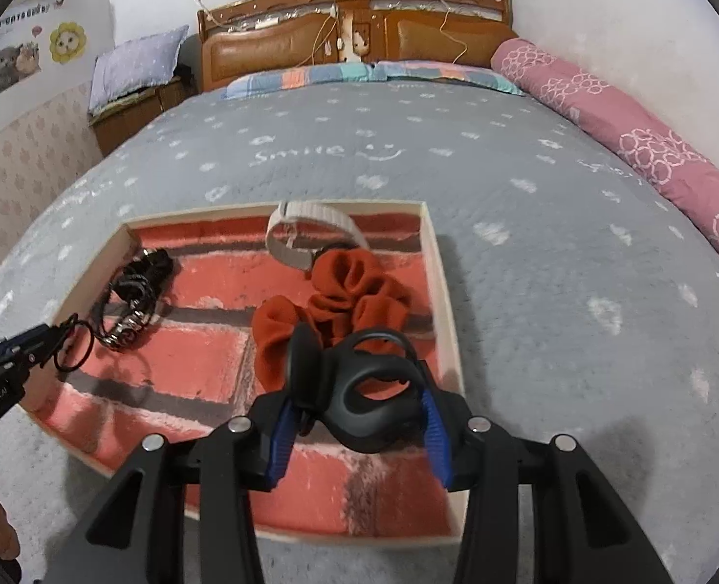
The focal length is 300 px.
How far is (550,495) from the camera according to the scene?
4.8cm

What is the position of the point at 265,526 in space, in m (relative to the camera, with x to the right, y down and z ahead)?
(-0.046, 0.115, 0.109)

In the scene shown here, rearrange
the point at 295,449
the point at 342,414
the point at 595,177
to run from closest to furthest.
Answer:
the point at 342,414
the point at 295,449
the point at 595,177

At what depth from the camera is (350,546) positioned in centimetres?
9.3

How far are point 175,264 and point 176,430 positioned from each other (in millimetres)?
166

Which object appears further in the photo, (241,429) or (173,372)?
(173,372)

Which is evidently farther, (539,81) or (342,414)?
(539,81)

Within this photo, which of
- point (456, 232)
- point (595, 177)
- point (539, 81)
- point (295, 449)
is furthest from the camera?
point (539, 81)

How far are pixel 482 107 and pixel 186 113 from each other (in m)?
1.06

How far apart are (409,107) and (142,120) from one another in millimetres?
1449

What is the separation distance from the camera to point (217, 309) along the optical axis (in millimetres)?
212

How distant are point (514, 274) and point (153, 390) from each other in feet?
0.95

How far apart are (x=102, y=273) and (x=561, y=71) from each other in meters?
1.49

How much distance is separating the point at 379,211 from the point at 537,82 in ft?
3.88

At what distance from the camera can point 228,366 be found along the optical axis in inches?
7.03

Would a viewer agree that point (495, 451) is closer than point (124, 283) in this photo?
Yes

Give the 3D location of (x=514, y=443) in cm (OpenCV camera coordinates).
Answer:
(4.0, 3.9, 6.3)

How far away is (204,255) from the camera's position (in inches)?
10.10

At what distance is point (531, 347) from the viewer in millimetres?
182

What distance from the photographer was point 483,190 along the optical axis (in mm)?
330

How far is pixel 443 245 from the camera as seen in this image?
26.0cm

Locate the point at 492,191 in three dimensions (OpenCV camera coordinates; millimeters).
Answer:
(162, -122, 328)

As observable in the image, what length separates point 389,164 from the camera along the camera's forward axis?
38.2 cm
